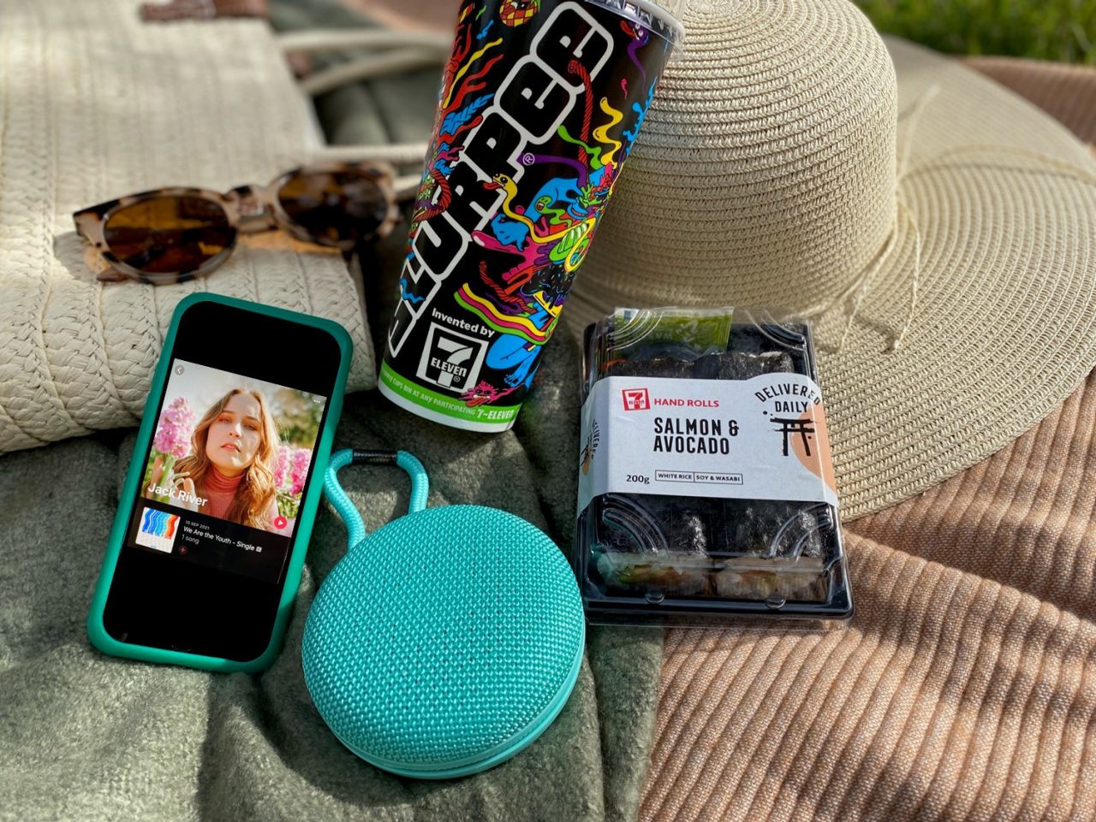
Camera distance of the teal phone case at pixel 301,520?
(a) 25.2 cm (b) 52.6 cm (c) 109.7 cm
b
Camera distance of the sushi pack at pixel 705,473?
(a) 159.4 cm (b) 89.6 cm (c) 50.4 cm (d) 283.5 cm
c
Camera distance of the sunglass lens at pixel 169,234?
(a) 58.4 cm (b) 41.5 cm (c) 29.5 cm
a
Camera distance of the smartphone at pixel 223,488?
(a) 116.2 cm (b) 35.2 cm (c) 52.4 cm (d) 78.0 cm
c
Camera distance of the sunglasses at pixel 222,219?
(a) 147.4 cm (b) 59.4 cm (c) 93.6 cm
b
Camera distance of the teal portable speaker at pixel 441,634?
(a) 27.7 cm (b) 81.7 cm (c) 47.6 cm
c
